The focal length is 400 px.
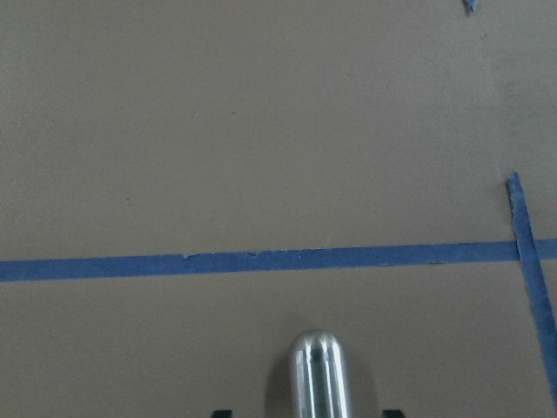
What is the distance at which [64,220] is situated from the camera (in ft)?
0.647

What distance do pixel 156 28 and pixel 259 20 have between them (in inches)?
2.38

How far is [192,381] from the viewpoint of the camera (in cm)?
17.6

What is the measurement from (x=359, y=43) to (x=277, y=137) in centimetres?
7.8

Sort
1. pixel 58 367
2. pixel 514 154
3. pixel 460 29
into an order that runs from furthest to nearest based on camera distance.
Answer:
pixel 460 29 → pixel 514 154 → pixel 58 367

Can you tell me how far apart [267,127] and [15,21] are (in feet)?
0.532

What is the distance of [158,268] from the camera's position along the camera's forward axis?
0.627 ft

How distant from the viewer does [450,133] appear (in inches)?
8.62

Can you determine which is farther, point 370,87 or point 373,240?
point 370,87

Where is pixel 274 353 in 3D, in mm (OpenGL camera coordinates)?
(-2, -64, -181)

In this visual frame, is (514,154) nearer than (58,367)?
No

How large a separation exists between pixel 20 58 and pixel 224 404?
0.702ft

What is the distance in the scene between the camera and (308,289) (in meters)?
0.190

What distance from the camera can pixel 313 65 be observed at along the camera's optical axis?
0.230 metres

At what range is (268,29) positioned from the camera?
0.778 feet

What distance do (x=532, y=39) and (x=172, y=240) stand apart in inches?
9.41

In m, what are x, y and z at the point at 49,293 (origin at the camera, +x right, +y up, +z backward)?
(-0.106, -0.038, -0.186)

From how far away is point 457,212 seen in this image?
0.205 m

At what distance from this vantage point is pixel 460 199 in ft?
0.679

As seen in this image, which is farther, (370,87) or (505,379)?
(370,87)

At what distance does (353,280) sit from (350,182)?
50 mm

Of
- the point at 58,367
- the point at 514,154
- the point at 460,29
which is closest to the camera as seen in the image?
the point at 58,367

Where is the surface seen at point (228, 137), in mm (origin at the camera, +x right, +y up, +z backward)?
(-27, 39, -214)
